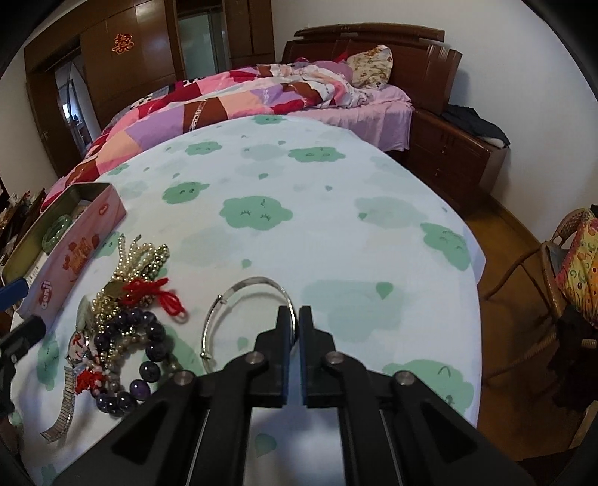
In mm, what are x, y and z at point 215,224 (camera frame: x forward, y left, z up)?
(204, 71, 29)

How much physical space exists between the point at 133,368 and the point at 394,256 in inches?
8.12

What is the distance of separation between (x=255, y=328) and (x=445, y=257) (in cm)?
14.9

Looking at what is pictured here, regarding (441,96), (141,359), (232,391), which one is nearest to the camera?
(232,391)

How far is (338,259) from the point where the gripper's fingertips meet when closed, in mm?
59

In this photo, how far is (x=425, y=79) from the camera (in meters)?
0.89

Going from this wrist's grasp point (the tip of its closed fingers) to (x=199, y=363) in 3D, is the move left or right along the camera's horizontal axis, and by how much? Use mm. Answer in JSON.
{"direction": "left", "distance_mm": 58}

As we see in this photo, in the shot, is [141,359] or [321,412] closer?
[321,412]

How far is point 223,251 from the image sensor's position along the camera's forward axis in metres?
0.18

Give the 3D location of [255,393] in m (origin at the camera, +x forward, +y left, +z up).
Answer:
(0.066, 0.012, -0.046)

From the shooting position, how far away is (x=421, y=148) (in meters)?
1.09

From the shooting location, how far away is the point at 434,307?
0.416 ft

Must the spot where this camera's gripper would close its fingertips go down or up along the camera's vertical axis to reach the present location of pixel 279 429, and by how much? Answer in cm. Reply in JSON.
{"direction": "down", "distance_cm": 5.5}

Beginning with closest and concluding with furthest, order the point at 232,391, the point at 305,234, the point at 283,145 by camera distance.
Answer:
the point at 232,391, the point at 305,234, the point at 283,145

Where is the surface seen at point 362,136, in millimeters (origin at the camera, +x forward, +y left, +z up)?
(999, -352, 594)

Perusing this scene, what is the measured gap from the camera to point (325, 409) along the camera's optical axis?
99 millimetres

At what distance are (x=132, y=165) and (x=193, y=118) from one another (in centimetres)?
54.8

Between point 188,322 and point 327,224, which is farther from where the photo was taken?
point 327,224

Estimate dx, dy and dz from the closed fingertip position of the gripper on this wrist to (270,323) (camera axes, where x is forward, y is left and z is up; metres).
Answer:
(0.009, 0.015, -0.006)

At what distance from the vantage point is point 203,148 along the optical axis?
319 mm

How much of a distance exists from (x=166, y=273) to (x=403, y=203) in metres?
0.22

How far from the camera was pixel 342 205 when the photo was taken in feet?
0.67

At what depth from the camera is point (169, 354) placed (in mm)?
124

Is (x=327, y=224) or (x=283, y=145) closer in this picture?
(x=327, y=224)

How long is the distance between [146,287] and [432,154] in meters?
1.42

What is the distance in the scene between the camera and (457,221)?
181mm

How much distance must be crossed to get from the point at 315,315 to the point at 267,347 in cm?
5.5
